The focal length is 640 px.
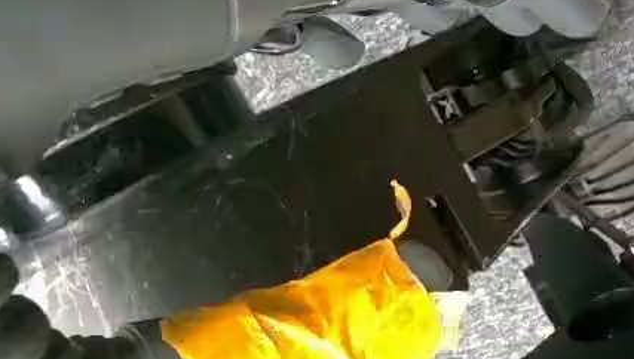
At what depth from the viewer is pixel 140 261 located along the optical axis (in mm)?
178

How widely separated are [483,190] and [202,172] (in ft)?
0.337

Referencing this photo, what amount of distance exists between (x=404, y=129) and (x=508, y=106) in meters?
0.043

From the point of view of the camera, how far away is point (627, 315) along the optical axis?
28.7 centimetres

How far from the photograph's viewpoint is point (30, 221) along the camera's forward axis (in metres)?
0.180

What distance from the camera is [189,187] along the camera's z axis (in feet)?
0.601

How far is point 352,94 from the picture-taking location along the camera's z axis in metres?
0.207

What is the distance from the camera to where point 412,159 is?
0.699 ft

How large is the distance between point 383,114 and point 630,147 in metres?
0.434

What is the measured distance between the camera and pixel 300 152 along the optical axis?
196 mm

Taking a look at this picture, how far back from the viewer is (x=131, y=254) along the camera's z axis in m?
0.178

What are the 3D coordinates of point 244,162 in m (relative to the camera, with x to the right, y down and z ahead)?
(-0.020, -0.005, 0.189)

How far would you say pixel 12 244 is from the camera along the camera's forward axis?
0.589 ft

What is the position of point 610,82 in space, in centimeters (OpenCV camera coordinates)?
(27.0, -9.1, 54.9)

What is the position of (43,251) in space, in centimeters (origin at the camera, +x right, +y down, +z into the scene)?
(-6.7, 1.8, 17.5)

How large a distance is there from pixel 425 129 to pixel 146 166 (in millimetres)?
89

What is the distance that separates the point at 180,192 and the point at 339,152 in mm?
49
